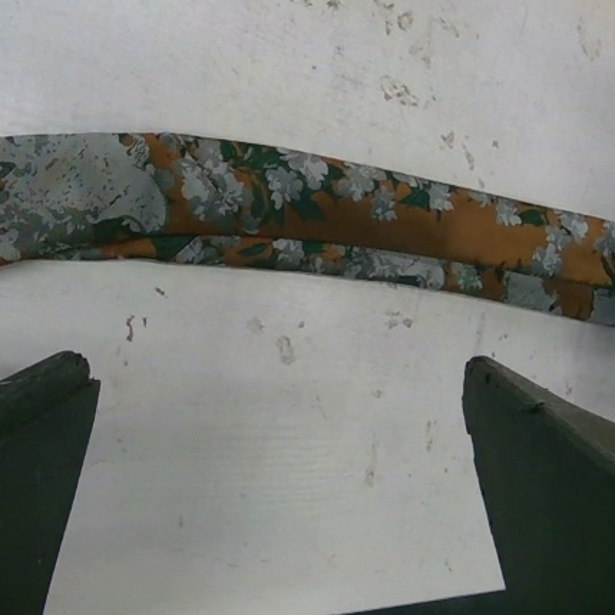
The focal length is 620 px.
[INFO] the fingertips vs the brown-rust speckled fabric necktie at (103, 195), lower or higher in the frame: Lower
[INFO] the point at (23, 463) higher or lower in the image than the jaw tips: Lower
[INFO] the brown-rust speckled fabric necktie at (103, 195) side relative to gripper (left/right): Left
